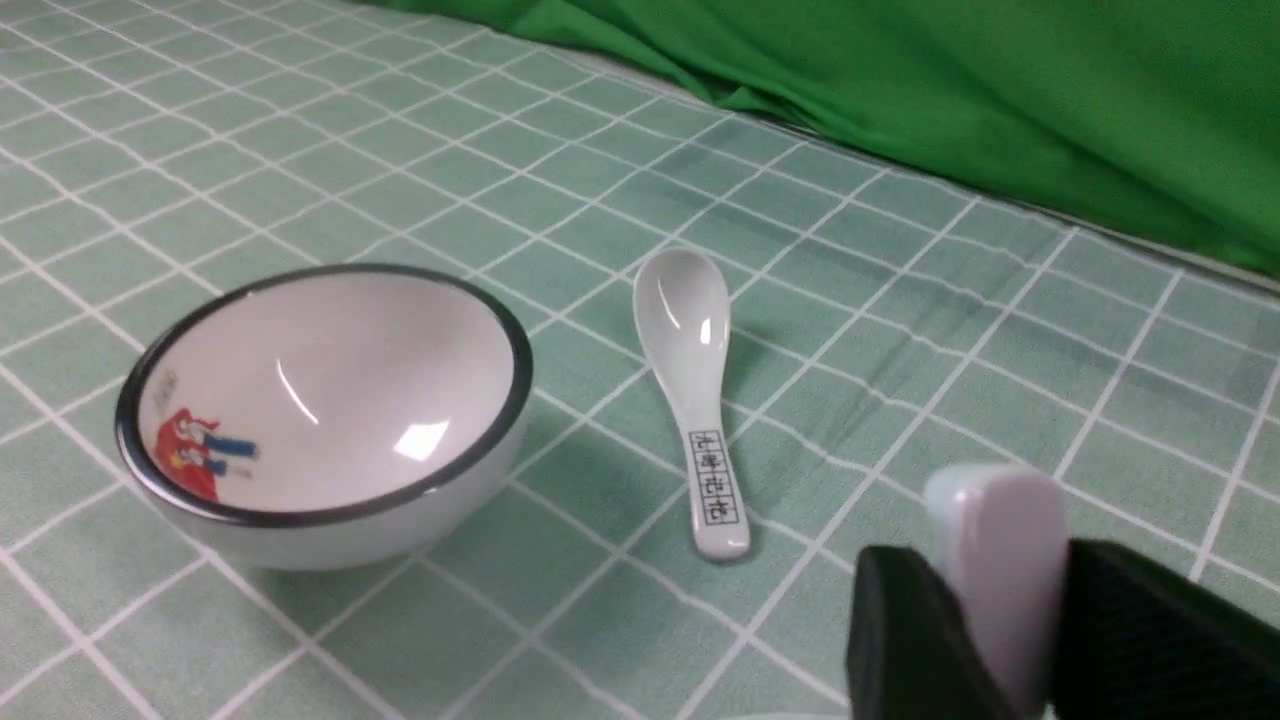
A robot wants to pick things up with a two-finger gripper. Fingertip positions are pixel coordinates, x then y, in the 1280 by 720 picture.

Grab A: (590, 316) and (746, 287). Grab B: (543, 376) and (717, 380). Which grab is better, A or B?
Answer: A

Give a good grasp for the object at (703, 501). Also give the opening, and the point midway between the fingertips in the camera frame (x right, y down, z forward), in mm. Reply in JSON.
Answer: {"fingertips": [[592, 349], [773, 344]], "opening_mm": 70, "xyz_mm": [10, -12, 351]}

